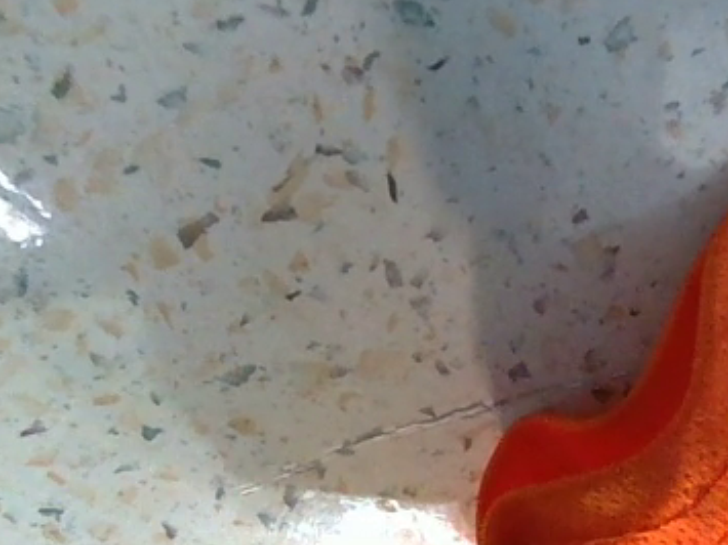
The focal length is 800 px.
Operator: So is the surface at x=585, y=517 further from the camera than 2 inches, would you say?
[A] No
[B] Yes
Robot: B
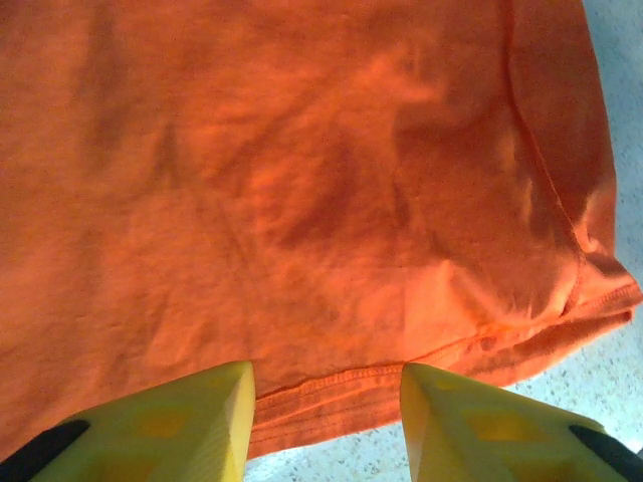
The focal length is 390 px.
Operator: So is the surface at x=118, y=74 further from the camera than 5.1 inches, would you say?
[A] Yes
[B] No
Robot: A
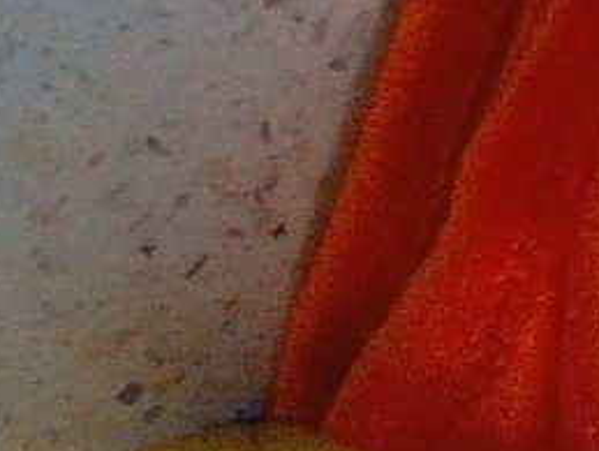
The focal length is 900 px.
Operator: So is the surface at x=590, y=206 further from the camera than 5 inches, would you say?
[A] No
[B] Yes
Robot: A
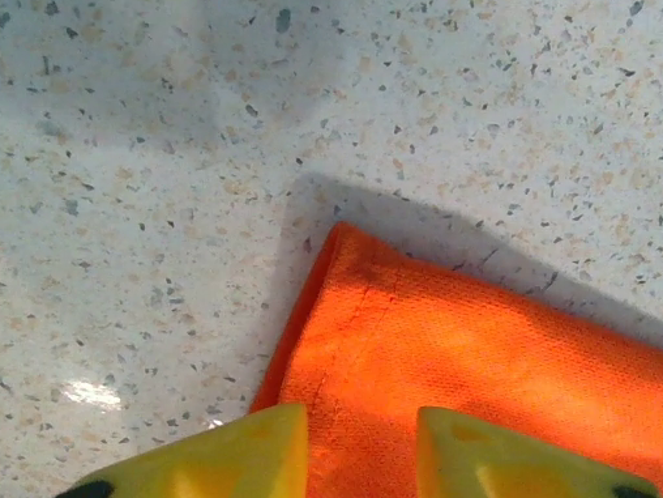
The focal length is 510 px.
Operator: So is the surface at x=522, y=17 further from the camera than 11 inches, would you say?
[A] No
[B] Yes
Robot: A
